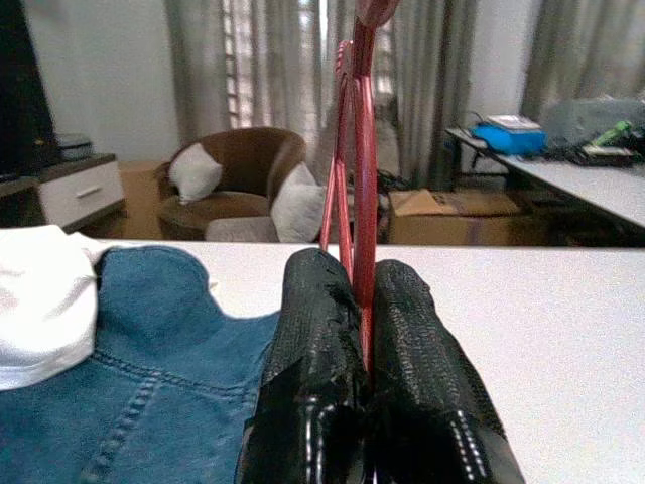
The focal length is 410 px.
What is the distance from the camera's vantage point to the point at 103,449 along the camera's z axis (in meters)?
0.228

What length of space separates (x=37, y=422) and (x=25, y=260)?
0.382 ft

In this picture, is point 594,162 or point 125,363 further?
point 594,162

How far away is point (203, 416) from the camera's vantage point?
244mm

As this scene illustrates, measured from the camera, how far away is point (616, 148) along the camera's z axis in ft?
3.794

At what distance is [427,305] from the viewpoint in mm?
75

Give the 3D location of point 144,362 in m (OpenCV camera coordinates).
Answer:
(-0.119, 0.082, 0.277)

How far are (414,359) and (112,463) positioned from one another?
0.747ft

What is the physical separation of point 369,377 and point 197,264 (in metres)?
0.306

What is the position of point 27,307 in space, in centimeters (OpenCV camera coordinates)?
(-18.2, 4.1, 25.6)

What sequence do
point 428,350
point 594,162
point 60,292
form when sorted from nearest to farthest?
point 428,350 < point 60,292 < point 594,162

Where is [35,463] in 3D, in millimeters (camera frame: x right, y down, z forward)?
(-147, 115, 214)

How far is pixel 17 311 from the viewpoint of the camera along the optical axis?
252 mm

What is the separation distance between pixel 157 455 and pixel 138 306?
0.108m

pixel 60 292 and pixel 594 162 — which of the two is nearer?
pixel 60 292

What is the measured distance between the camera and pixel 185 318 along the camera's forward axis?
32.4 centimetres

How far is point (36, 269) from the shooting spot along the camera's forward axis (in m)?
0.281

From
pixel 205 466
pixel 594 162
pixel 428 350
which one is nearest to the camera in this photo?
pixel 428 350

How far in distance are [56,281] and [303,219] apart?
1.002 metres

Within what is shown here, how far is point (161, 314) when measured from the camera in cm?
30.7

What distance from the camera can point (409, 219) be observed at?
127.4 centimetres

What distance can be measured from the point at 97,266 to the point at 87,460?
139mm

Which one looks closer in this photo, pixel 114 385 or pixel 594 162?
pixel 114 385
